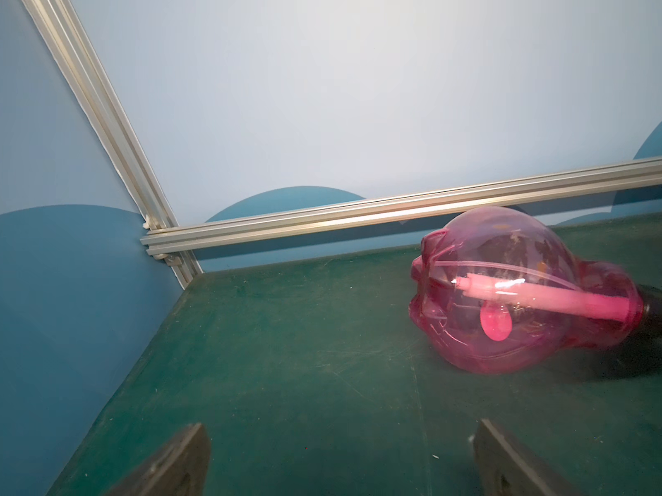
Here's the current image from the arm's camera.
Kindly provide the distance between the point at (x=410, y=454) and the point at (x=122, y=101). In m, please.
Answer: 0.527
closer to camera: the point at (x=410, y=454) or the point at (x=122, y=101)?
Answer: point at (x=410, y=454)
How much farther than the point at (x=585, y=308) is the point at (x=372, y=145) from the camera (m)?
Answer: 0.227
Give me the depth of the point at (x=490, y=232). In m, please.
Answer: 0.216
